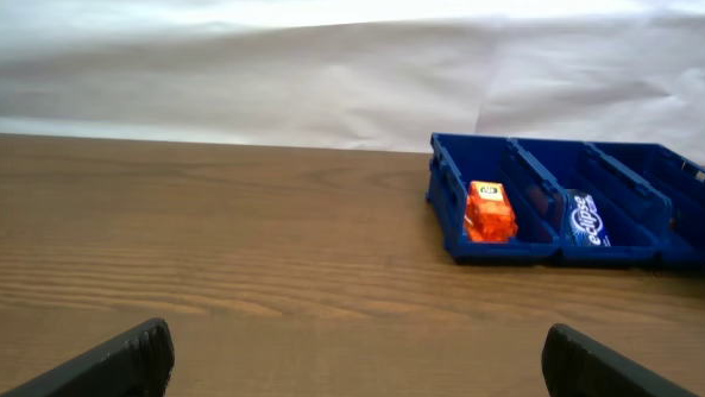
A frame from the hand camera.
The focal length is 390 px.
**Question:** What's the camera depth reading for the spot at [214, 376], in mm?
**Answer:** Roughly 275 mm

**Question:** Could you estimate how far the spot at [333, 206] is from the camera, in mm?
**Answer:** Roughly 486 mm

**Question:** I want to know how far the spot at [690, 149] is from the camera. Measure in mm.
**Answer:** Roughly 645 mm

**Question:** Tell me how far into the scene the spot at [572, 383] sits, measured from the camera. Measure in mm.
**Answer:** Roughly 78 mm

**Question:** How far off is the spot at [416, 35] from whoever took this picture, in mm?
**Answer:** Roughly 549 mm

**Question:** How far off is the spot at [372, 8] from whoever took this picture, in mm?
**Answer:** Roughly 533 mm

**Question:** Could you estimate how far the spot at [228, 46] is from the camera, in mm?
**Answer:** Roughly 558 mm

